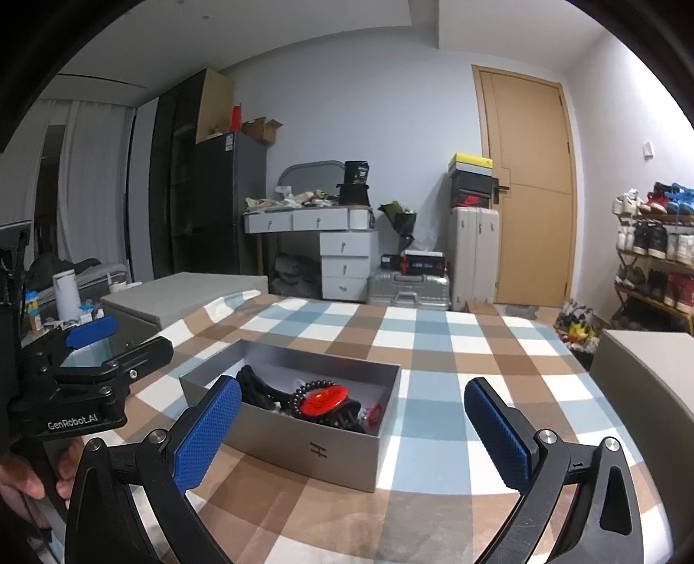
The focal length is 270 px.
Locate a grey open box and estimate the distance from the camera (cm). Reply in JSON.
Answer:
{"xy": [304, 451], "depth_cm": 16.9}

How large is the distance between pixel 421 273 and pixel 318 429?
4.507 ft

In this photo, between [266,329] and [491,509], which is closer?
[491,509]

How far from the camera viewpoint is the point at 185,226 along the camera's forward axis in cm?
204.8

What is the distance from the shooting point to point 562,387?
10.27 inches

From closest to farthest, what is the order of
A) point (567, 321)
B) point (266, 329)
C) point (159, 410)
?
point (159, 410)
point (266, 329)
point (567, 321)

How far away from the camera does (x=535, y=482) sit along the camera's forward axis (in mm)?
44

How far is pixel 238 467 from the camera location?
0.178 meters

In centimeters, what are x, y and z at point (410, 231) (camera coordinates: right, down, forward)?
(41.1, -50.6, 189.4)

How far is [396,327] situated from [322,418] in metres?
0.304

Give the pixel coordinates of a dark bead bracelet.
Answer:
[304, 391]

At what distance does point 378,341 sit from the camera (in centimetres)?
43.2

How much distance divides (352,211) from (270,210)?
2.011 feet

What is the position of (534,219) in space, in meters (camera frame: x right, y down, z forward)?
(1.489, -0.671, 1.776)

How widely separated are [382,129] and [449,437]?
2247mm

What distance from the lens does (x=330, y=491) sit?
16.5 cm

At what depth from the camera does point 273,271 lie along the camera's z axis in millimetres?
2079

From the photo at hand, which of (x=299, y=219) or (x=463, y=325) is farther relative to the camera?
(x=299, y=219)

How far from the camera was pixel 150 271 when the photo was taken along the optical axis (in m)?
2.292
